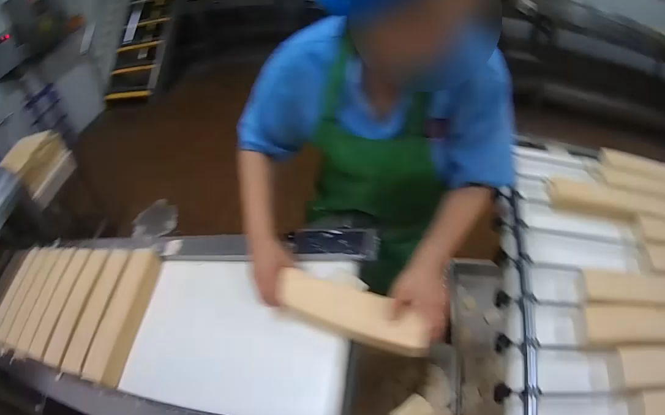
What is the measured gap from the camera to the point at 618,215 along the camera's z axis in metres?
0.77

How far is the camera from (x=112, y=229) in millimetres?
2410

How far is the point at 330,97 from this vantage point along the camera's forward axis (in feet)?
2.10

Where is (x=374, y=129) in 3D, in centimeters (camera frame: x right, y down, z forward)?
(7.2, -13.6, 64.0)

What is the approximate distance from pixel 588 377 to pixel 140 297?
3.234 ft

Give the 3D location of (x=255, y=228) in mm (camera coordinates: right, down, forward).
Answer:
(-157, 41, 760)

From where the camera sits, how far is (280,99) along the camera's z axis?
69.9 centimetres

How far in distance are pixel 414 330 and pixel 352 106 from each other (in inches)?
15.54

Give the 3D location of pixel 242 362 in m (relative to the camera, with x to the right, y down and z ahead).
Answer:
(-0.182, 0.302, 0.686)

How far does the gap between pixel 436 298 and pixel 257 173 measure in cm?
45.1

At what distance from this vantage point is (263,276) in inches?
28.59

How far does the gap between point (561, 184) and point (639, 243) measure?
10.56 inches

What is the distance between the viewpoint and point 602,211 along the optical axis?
0.79 metres

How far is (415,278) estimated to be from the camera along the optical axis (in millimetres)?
623

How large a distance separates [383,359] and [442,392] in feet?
0.81

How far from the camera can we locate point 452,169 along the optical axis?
68.1cm

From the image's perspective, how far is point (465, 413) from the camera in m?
1.23

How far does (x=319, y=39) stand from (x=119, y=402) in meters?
0.84
